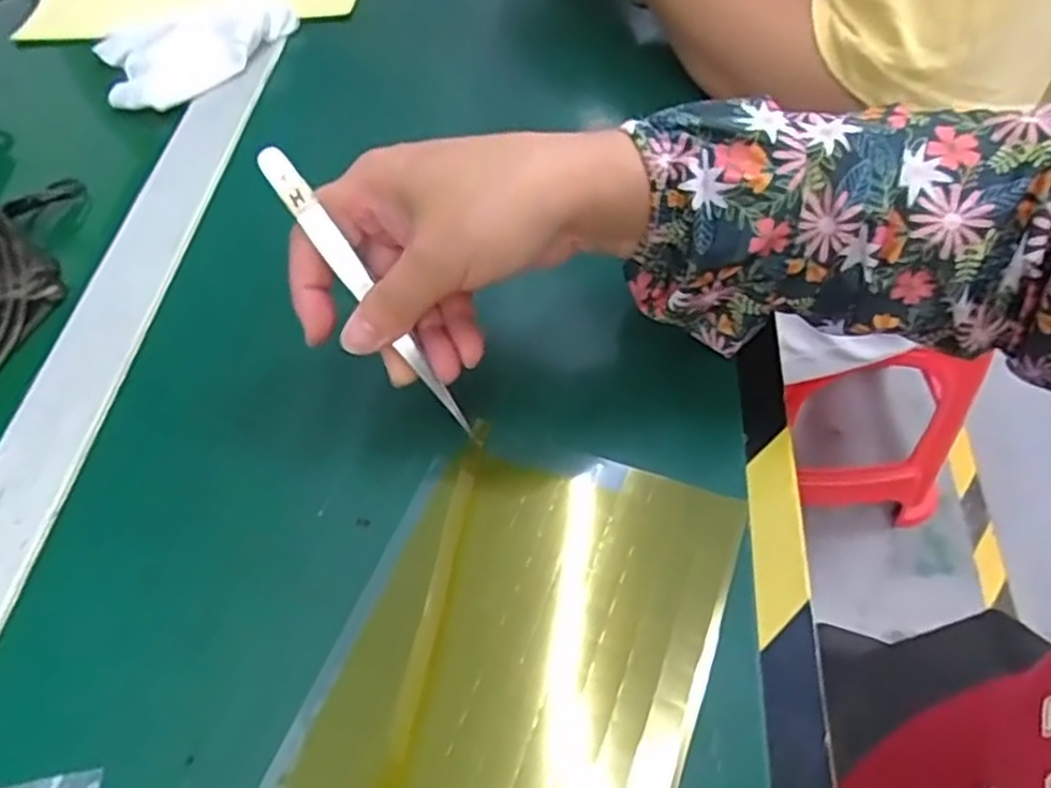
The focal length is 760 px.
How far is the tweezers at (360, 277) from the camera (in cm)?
29.8
